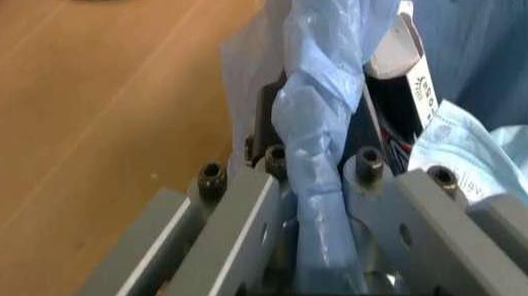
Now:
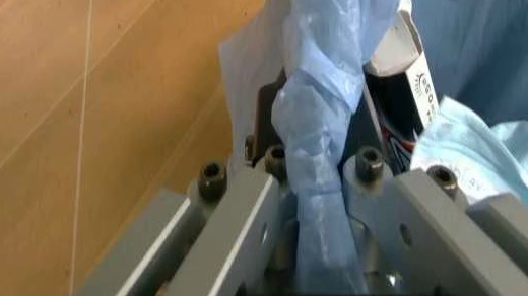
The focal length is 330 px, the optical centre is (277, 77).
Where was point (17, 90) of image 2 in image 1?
[215, 94]
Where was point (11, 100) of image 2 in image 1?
[212, 104]
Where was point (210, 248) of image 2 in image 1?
on the gripper
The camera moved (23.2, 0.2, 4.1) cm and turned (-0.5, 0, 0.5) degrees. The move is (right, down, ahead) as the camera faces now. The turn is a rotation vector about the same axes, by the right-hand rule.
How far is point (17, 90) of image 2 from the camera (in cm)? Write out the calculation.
In image 1: (215, 94)
Lens distortion: small
Without the rotation = (215, 94) rotated by (0.5, 0, -0.5) degrees = (215, 92)
Parallax in x = 215 - 17 = 198 px
Pixels from centre = 215 - 277 = -62 px
Depth = (focal length · move right - pixels from centre · move ahead) / parallax = (330 · 23.2 - (-62) · 4.1) / 198 = (7656 - (-254.2)) / 198 = 7910.2 / 198 = 40.0 cm
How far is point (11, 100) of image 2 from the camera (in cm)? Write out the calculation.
In image 1: (212, 104)
Lens distortion: small, but non-square pixels can throw off triangulation
Depth ≈ 38.9 cm
